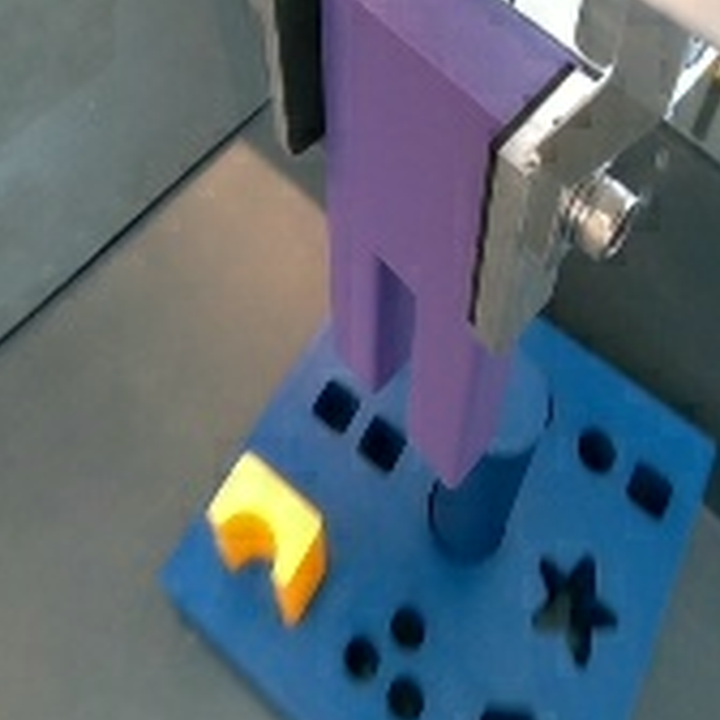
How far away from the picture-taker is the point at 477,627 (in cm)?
34.8

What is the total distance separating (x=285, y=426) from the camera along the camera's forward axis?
39.3 cm

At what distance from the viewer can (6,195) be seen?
46.7cm

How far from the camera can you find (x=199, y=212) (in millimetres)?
520

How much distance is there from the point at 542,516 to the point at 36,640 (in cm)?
29.6

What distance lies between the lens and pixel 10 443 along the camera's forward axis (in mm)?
444

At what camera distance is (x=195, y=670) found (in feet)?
1.274

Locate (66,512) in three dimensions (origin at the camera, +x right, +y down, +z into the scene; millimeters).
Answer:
(-185, 72, 425)

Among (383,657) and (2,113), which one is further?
(2,113)

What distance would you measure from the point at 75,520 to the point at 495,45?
38.4 cm

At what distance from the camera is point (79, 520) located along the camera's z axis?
42.3 centimetres

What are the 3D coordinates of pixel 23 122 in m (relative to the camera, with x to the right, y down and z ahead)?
(-0.238, -0.127, 0.472)

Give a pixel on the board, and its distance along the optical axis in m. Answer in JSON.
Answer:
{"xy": [486, 567], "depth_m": 0.360}

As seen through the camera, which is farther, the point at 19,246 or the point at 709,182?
the point at 19,246

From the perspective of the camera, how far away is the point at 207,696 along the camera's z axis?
38.3cm

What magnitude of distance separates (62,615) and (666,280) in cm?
38.8

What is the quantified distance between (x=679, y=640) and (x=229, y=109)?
1.429 ft

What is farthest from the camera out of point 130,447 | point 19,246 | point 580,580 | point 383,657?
point 19,246
